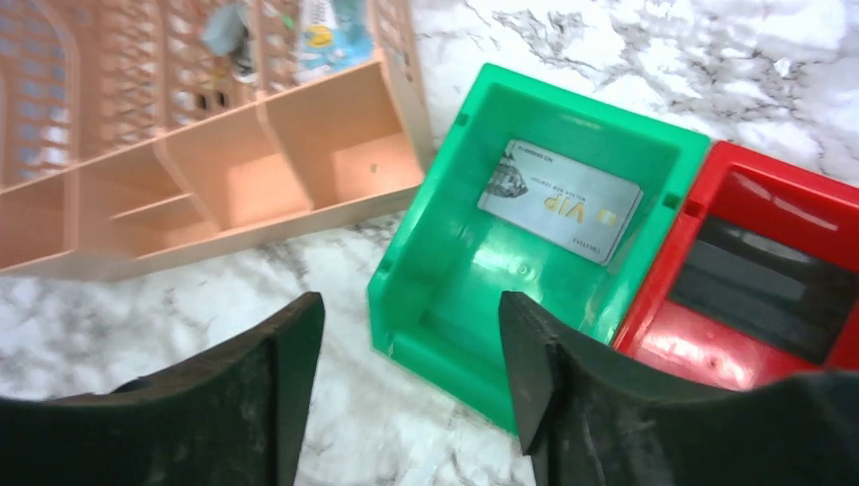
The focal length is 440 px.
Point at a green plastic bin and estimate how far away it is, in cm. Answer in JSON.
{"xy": [460, 257], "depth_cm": 30.3}
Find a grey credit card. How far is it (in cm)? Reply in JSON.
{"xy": [570, 203], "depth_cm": 28.5}
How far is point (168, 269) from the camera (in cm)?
38.2
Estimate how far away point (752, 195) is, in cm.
21.2
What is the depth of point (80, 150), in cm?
31.6
